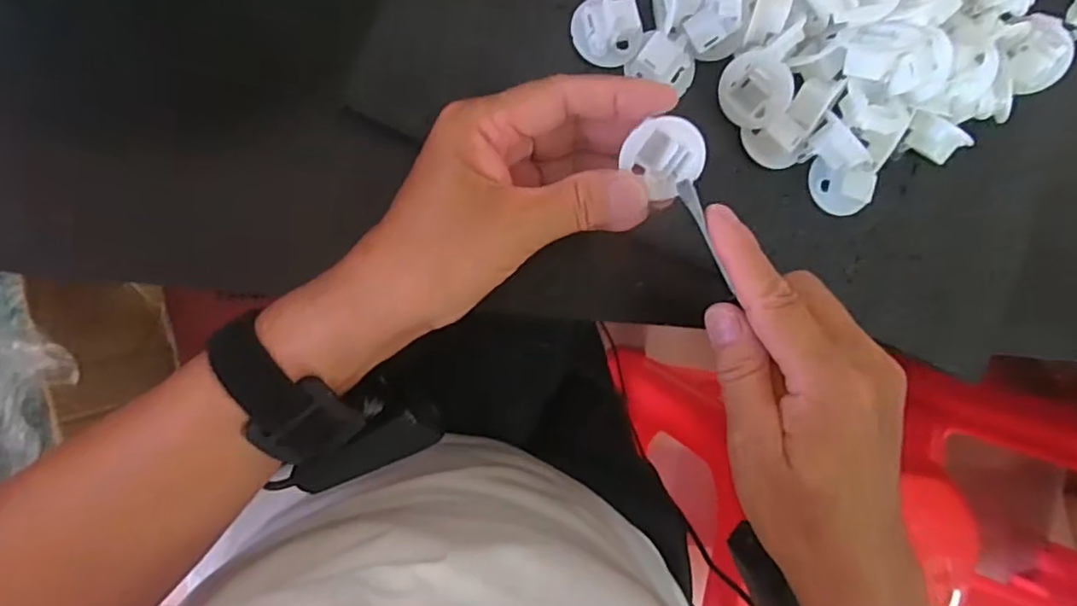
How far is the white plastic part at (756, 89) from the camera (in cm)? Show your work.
Endpoints: (756, 49), (756, 129)
True size ≈ 3.7 cm
Size in the image = 129 − 49 = 80 px
Focal length ≈ 630 px
Depth = focal length × true size ÷ size in the image = 630 × 3.7 ÷ 80 = 29.1 cm
